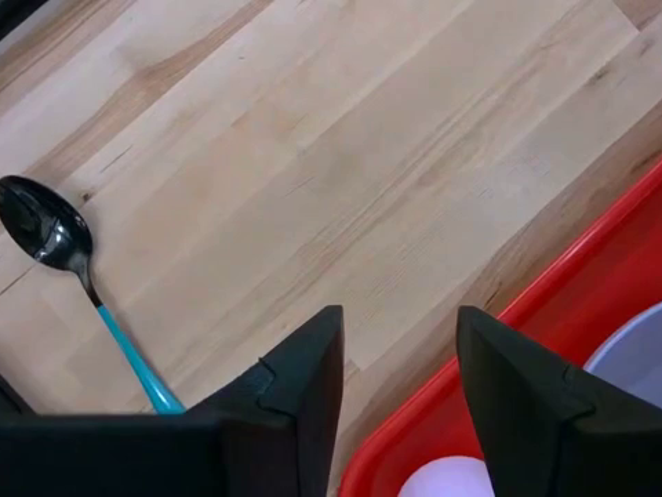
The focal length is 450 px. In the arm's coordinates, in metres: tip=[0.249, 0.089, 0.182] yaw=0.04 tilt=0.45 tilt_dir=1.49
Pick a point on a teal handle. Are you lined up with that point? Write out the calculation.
Teal handle: pixel (159, 391)
Spot straight below the gripper: (366, 308)
Error right in the image: about -0.134 m
Error up in the image: about -0.053 m
Image right, in the arm's axes = (cos(yaw), sin(yaw)) = (cos(0.04), sin(0.04)) = (0.999, 0.040)
Image up, in the arm's axes = (-sin(yaw), cos(yaw)) = (-0.040, 0.999)
Move = error right * image right + error up * image up = -0.134 * (0.999, 0.040) + (-0.053) * (-0.040, 0.999) = (-0.132, -0.058) m
Goal = tip + move = (0.249, 0.089) + (-0.132, -0.058) = (0.117, 0.031) m
Distance to move = sqrt((-0.132)^2 + (-0.058)^2) = 0.144 m
Lined up (within 0.02 m)? 0.144 >= 0.02, so no
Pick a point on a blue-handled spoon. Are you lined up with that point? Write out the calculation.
Blue-handled spoon: pixel (42, 221)
Spot straight below the gripper: (366, 308)
Error right in the image: about -0.198 m
Error up in the image: about 0.053 m
Image right, in the arm's axes = (cos(yaw), sin(yaw)) = (cos(0.04), sin(0.04)) = (0.999, 0.040)
Image up, in the arm's axes = (-sin(yaw), cos(yaw)) = (-0.040, 0.999)
Move = error right * image right + error up * image up = -0.198 * (0.999, 0.040) + 0.053 * (-0.040, 0.999) = (-0.200, 0.045) m
Goal = tip + move = (0.249, 0.089) + (-0.200, 0.045) = (0.049, 0.134) m
Distance to move = sqrt((-0.200)^2 + 0.045^2) = 0.205 m
Lined up (within 0.02 m)? 0.205 >= 0.02, so no
